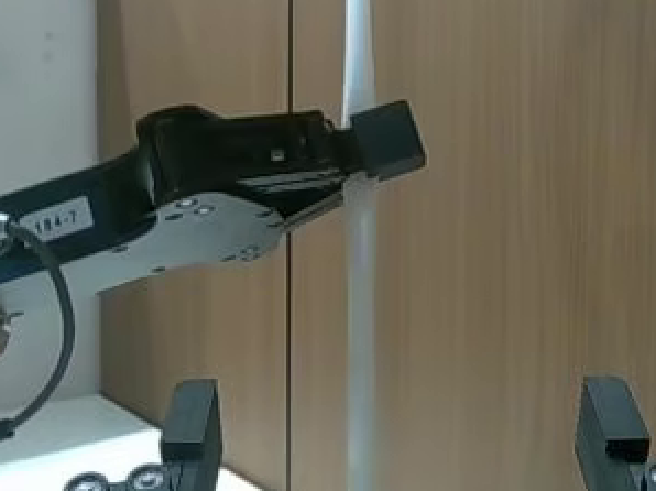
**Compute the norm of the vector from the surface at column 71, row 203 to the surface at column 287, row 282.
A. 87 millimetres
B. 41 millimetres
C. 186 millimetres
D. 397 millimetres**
D

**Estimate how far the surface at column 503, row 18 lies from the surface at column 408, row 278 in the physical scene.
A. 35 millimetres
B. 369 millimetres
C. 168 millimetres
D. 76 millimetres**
C

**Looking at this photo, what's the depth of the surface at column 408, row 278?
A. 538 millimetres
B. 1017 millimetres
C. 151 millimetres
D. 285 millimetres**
A

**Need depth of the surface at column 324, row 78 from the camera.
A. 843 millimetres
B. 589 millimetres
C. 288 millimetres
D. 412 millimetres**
B

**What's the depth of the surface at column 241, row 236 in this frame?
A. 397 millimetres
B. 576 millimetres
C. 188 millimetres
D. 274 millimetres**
D

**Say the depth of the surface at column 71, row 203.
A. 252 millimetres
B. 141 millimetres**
A

